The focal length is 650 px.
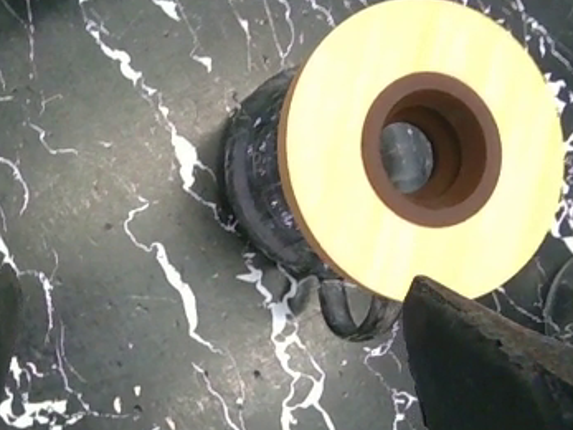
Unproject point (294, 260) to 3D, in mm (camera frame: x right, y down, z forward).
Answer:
(3, 23, 327)

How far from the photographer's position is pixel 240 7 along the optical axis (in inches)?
13.76

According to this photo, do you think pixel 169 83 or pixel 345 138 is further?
pixel 169 83

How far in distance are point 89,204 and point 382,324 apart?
6.61 inches

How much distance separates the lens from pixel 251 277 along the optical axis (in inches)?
13.45

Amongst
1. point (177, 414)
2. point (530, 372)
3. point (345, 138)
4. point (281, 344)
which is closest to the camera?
point (530, 372)

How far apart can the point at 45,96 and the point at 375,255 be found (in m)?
0.182

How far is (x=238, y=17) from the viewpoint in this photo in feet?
1.144

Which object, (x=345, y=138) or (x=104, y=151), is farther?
(x=104, y=151)

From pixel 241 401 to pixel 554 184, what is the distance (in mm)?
181

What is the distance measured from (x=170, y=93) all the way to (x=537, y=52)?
0.759ft

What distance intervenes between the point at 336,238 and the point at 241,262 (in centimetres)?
10.9

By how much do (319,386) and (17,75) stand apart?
22.4 centimetres

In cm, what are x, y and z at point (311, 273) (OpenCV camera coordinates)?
(1.2, 3.1, 34.4)

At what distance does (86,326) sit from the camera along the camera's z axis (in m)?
0.311

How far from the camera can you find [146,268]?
12.71 inches

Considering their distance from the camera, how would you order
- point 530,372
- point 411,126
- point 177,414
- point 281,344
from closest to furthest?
point 530,372
point 411,126
point 177,414
point 281,344

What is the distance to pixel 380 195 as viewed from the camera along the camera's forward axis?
9.76 inches

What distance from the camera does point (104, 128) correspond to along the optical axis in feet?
1.051

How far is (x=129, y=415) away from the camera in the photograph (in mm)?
315

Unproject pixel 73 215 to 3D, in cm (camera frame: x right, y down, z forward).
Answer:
(-10.6, 0.0, 31.2)

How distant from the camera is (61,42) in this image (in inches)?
12.43
